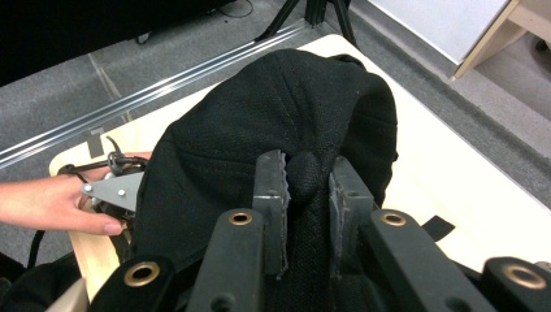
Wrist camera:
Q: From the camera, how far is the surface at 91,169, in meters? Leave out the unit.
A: 0.318
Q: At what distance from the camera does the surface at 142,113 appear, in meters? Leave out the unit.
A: 1.322
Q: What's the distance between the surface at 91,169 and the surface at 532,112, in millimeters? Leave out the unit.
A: 1733
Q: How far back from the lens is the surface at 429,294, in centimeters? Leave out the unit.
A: 4.9
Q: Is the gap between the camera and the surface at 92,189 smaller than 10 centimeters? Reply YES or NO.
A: NO
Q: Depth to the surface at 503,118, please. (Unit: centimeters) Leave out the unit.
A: 128.2
